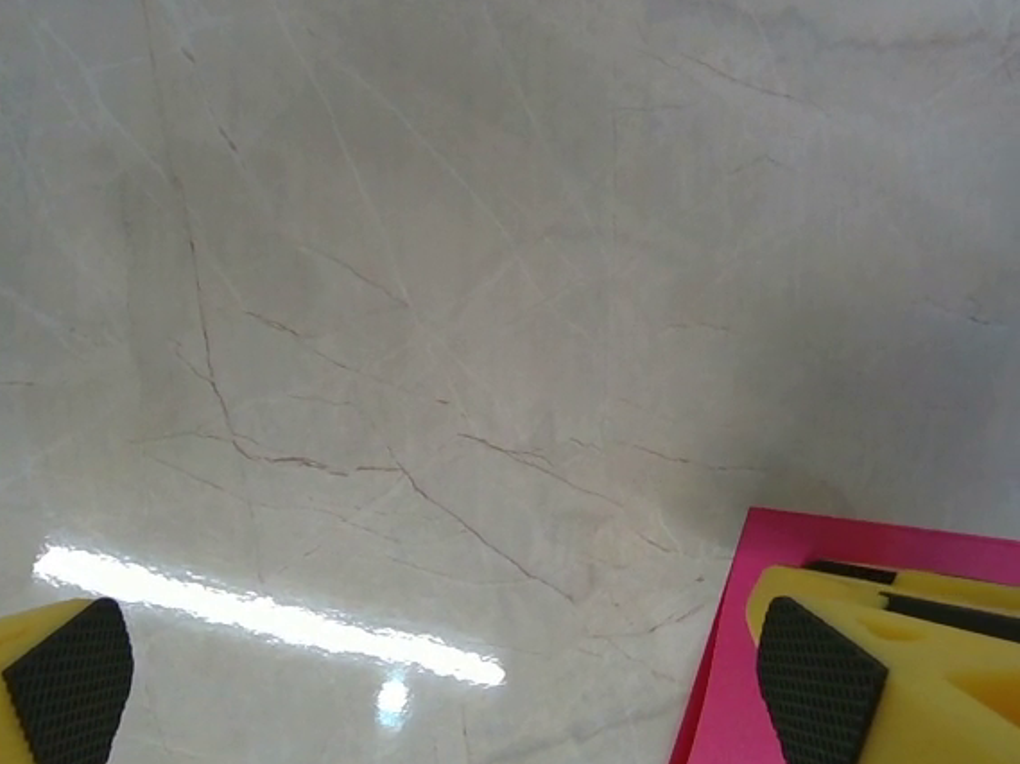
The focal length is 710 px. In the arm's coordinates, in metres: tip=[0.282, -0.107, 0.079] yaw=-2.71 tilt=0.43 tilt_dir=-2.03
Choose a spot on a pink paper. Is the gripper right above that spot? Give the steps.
Pink paper: pixel (726, 754)
Spot straight below the gripper: (340, 481)
Offset right in the image ≈ 0.106 m
Offset up in the image ≈ -0.093 m
Image right, in the arm's axes = (cos(yaw), sin(yaw)) = (cos(-2.71), sin(-2.71)) = (-0.908, -0.418)
Image up, in the arm's axes = (-sin(yaw), cos(yaw)) = (0.418, -0.908)
Move = offset right × image right + offset up × image up = 0.106 × (-0.908, -0.418) + (-0.093) × (0.418, -0.908) = (-0.135, 0.040) m
New position = tip + move = (0.282, -0.107) + (-0.135, 0.040) = (0.147, -0.067) m
Distance to move = √((-0.135)² + 0.040²) = 0.141 m
Lined up (within 0.02 m)? 0.141 ≥ 0.02, so no
